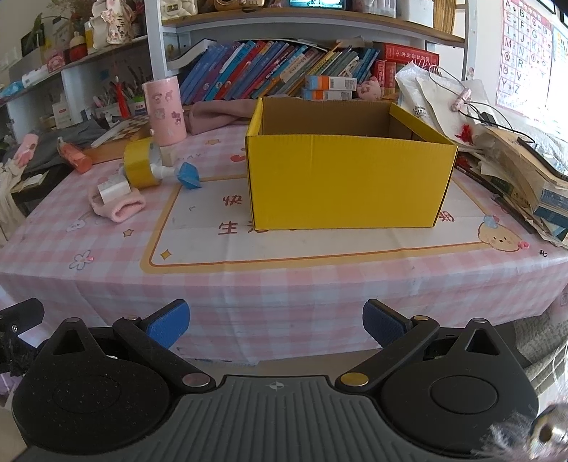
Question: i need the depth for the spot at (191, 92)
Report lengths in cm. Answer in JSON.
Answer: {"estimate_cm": 71.6}

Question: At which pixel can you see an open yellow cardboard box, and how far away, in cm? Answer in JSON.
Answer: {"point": [347, 183], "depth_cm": 27.6}

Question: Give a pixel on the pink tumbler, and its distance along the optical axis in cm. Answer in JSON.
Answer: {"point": [167, 110], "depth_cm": 51.8}

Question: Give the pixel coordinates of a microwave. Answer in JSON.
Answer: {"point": null}

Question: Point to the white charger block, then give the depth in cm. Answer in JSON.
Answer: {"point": [112, 189], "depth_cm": 35.3}

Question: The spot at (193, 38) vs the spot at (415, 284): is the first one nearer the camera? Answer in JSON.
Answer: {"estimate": false}

